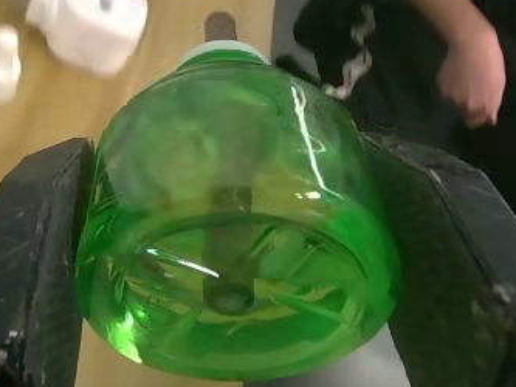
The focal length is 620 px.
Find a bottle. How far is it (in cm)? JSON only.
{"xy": [236, 256], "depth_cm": 7.8}
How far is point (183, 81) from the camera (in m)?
0.094
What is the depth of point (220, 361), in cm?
8.8
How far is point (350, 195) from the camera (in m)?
0.077
